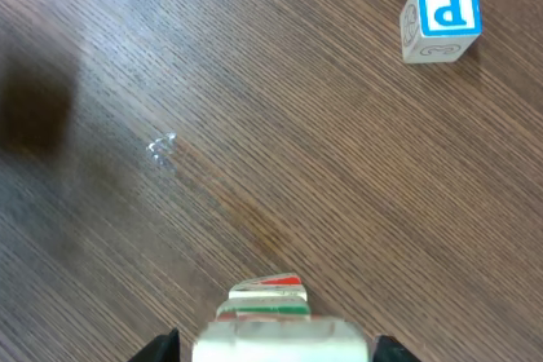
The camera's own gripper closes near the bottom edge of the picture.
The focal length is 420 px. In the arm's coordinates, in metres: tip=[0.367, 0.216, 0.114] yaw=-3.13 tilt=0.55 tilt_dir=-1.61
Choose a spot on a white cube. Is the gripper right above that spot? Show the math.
White cube: pixel (440, 13)
Going straight down, the gripper lands at: (275, 356)
Offset right in the image ≈ 0.082 m
Offset up in the image ≈ 0.141 m
Image right, in the arm's axes = (cos(yaw), sin(yaw)) = (cos(-3.13), sin(-3.13)) = (-1.000, -0.012)
Image up, in the arm's axes = (-sin(yaw), cos(yaw)) = (0.012, -1.000)
Move = offset right · image right + offset up · image up = 0.082 · (-1.000, -0.012) + 0.141 · (0.012, -1.000) = (-0.080, -0.142) m
New position = tip + move = (0.367, 0.216) + (-0.080, -0.142) = (0.287, 0.074) m
Length of the move = √((-0.080)² + (-0.142)²) = 0.163 m
Lined up (within 0.02 m)? 0.163 ≥ 0.02, so no
